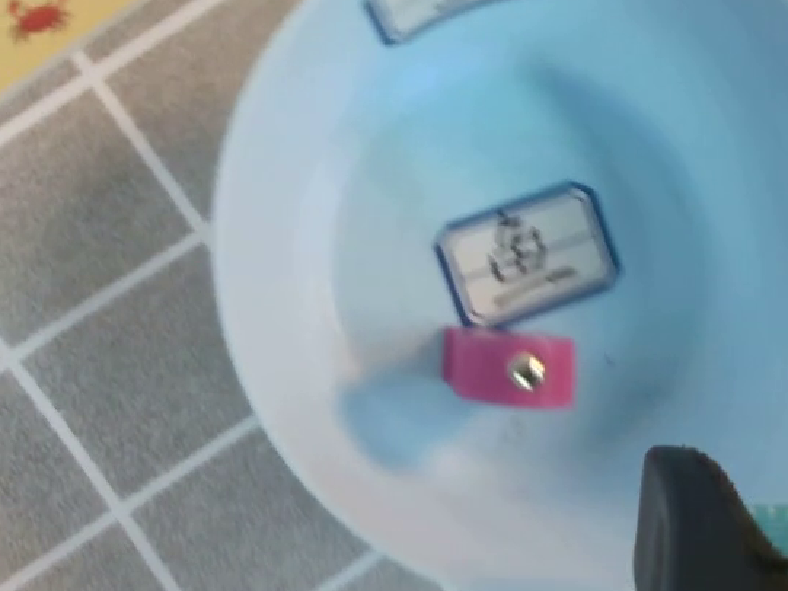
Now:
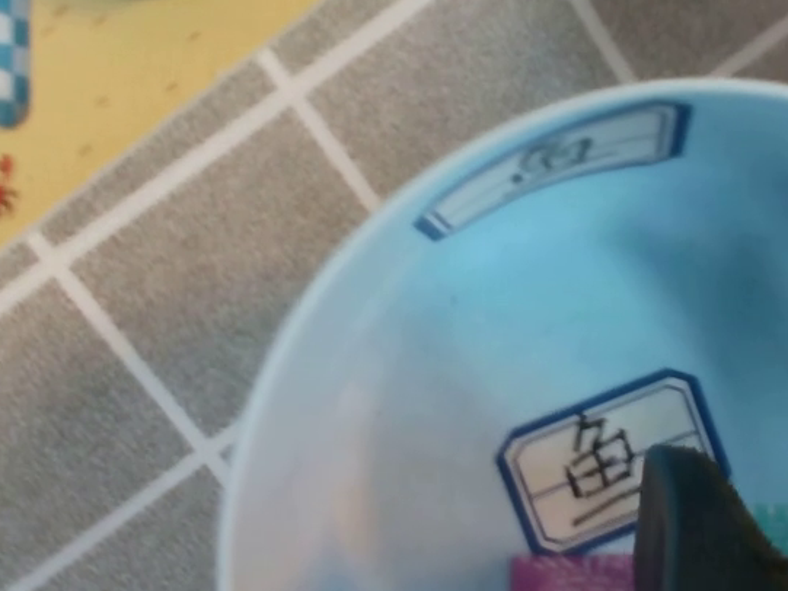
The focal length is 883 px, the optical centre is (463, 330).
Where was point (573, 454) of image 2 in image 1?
[495, 245]
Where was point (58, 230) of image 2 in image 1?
[97, 51]
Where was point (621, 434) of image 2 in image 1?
[534, 232]
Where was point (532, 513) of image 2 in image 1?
[462, 291]
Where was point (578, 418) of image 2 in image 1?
[499, 216]
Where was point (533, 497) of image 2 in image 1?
[464, 278]
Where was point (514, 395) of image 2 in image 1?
[449, 197]
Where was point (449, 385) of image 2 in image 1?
[397, 186]
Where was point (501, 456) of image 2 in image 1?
[437, 243]
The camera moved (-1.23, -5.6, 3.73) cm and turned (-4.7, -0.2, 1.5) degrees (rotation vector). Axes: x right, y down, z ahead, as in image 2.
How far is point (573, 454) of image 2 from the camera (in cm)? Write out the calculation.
Same point in image 1: (495, 245)
Lens distortion: small
Without the rotation = (495, 245) rotated by (4.7, 0.2, -1.5) degrees = (495, 170)
Disparity in y = 170 − 454 = -284 px
Pixels from centre = 170 − 330 = -160 px
Depth = (focal length × move down − pixels from centre × move ahead) / disparity = (883 × (-5.6) − (-160) × 3.73) / (-284) = (-4944.8 − (-596.8)) / (-284) = -4348 / (-284) = 15.3 cm
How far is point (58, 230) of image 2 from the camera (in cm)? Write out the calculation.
Same point in image 1: (97, 51)
Lens distortion: small
Without the rotation = (97, 51) rotated by (4.7, 0.2, -1.5) degrees = (81, -20)
Disparity in y = -20 − 230 = -250 px
Pixels from centre = -20 − 330 = -350 px
Depth = (focal length × move down − pixels from centre × move ahead) / disparity = (883 × (-5.6) − (-350) × 3.73) / (-250) = (-4944.8 − (-1305.5)) / (-250) = -3639.3 / (-250) = 14.6 cm
